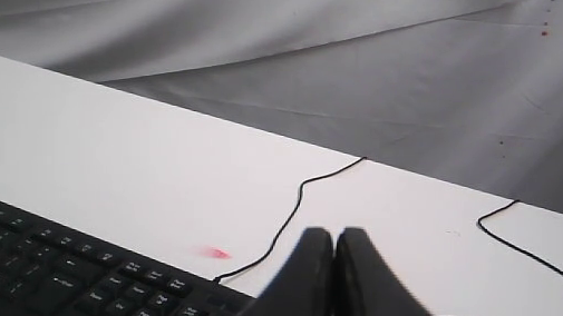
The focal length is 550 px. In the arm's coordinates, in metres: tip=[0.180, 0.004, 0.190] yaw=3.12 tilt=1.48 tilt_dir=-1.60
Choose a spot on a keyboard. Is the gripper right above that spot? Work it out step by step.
Keyboard: at (78, 315)
Spot straight below the gripper: below the image
Error right in the image: about -0.132 m
Error up in the image: about 0.188 m
Image right, in the arm's axes = (cos(yaw), sin(yaw)) = (cos(3.12), sin(3.12)) = (-1.000, 0.022)
Image up, in the arm's axes = (-sin(yaw), cos(yaw)) = (-0.022, -1.000)
Move = error right * image right + error up * image up = -0.132 * (-1.000, 0.022) + 0.188 * (-0.022, -1.000) = (0.128, -0.191) m
New position = tip + move = (0.180, 0.004) + (0.128, -0.191) = (0.308, -0.187) m
Distance to move = sqrt(0.128^2 + (-0.191)^2) = 0.230 m
Lined up (within 0.02 m)? 0.230 >= 0.02, so no
